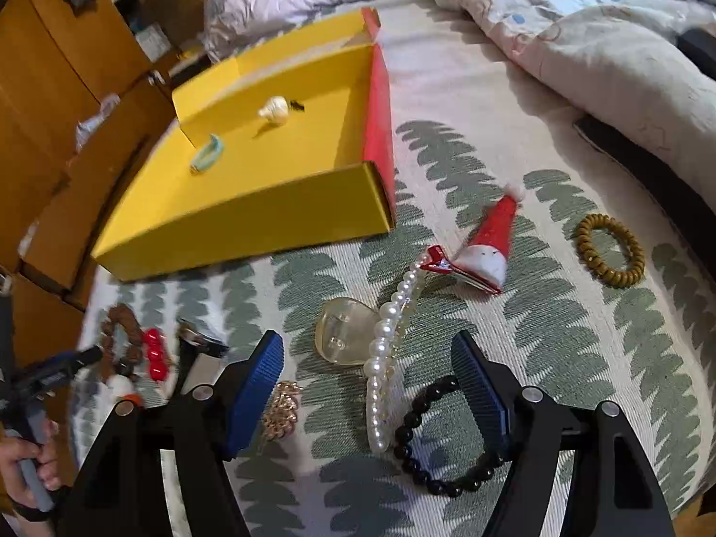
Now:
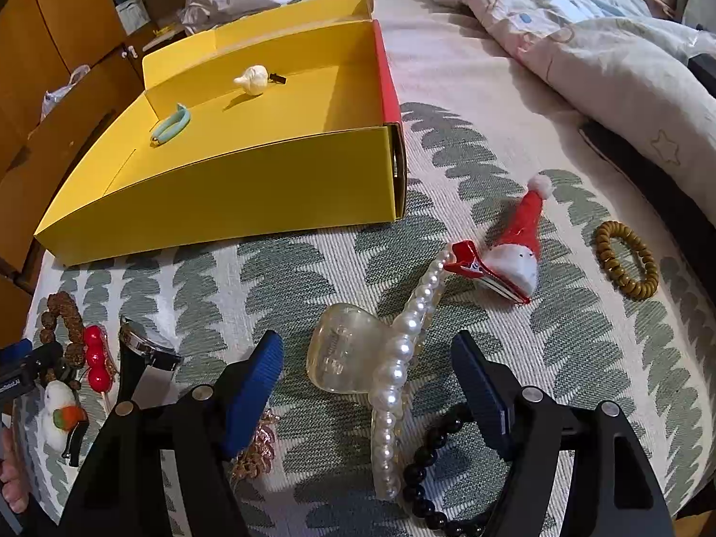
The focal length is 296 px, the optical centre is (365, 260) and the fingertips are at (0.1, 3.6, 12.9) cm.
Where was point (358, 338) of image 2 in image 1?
[356, 324]
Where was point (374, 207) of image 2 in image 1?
[370, 223]
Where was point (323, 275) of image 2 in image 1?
[336, 277]
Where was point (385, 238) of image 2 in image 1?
[383, 245]
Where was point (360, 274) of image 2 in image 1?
[364, 275]
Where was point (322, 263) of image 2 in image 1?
[335, 268]
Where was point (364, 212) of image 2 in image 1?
[362, 228]
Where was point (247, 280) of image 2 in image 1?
[278, 284]
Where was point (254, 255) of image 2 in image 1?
[284, 264]
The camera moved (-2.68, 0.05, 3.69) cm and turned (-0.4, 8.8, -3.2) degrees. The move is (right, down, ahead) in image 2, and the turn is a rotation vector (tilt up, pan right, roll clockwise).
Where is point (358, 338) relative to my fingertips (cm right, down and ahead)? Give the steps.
In image 1: (356, 324)
Lens distortion: small
With the camera's turn undone = (356, 324) rotated by (0.4, -8.8, 3.2) degrees = (306, 321)
Disparity in x = 306 - 358 = -52 px
Pixels from centre = 306 - 365 = -59 px
Depth = (focal length * move right - pixels from centre * move ahead) / disparity = (296 * (-2.68) - (-59) * 3.69) / (-52) = (-793.28 - (-217.71)) / (-52) = -575.57 / (-52) = 11.1 cm
Right of the camera = (x - centre x) * depth / focal length = (358 - 365) * 11.1 / 296 = -0.3 cm
Down from the camera = (y - centre y) * depth / focal length = (338 - 260) * 11.1 / 296 = 2.9 cm
From the fingertips = (right, down, depth) - fingertips = (-0.3, 2.9, 11.1) - (0.1, 3.6, 12.9) = (-0.4, -0.7, -1.8) cm
Is that point where the fingertips would close? maybe
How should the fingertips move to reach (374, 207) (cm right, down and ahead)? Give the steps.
In image 1: (370, 223)
Lens distortion: small
With the camera's turn undone = (370, 223) rotated by (0.4, -8.8, 3.2) degrees = (326, 220)
Disparity in x = 326 - 374 = -48 px
Pixels from centre = 326 - 365 = -39 px
Depth = (focal length * move right - pixels from centre * move ahead) / disparity = (296 * (-2.68) - (-39) * 3.69) / (-48) = (-793.28 - (-143.91)) / (-48) = -649.37 / (-48) = 13.5 cm
Right of the camera = (x - centre x) * depth / focal length = (374 - 365) * 13.5 / 296 = 0.4 cm
Down from the camera = (y - centre y) * depth / focal length = (207 - 260) * 13.5 / 296 = -2.4 cm
From the fingertips = (right, down, depth) - fingertips = (0.4, -2.4, 13.5) - (0.1, 3.6, 12.9) = (0.3, -6.0, 0.6) cm
Is that point where the fingertips would close? no
